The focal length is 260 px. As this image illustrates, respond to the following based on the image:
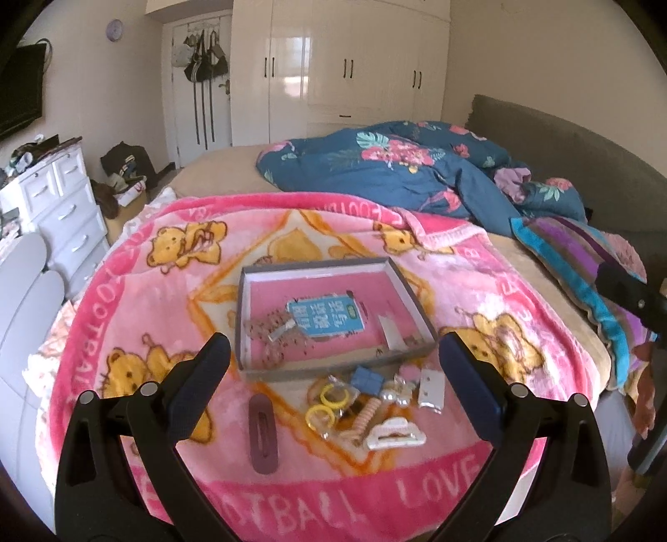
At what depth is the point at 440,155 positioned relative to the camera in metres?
0.69

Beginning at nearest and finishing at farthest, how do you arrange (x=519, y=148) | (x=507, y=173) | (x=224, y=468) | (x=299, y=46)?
(x=224, y=468)
(x=507, y=173)
(x=519, y=148)
(x=299, y=46)

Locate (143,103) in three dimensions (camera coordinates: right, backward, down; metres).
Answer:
(-2.030, -1.751, -1.735)

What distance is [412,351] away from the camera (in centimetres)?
36.0

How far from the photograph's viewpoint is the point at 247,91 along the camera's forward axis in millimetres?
2046

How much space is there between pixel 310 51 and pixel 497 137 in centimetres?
192.8

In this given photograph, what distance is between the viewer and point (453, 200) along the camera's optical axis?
76.2 cm

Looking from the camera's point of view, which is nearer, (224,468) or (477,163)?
(224,468)

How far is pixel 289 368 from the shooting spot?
35.0cm

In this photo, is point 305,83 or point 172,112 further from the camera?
point 172,112

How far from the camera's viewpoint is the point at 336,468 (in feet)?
0.78

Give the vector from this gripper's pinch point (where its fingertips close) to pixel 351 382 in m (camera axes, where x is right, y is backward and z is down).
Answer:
(0.025, -0.195, 0.126)

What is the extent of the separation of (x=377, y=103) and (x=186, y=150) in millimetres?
2459

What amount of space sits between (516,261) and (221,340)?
817 millimetres

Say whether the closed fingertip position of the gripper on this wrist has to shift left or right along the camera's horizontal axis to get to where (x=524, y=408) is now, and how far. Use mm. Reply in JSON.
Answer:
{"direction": "right", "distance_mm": 60}

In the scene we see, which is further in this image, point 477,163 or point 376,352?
point 477,163

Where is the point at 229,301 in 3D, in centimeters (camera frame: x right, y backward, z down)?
(-19.1, -44.4, 6.6)

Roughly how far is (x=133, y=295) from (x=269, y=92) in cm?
249.2

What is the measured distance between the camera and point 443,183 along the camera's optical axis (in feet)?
2.44

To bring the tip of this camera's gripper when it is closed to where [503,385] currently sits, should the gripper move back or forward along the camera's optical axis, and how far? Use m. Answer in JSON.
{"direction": "back", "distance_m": 0.064}

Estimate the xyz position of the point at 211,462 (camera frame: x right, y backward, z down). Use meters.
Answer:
(-0.148, -0.217, 0.238)

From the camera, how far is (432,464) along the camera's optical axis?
0.24 m

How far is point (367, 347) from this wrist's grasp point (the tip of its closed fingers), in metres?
0.29

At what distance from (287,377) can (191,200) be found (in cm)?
63.8

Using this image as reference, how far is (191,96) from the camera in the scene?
230.0cm

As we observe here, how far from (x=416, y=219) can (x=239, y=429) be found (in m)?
0.63

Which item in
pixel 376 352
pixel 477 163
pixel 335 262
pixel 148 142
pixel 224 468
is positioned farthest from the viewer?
pixel 148 142
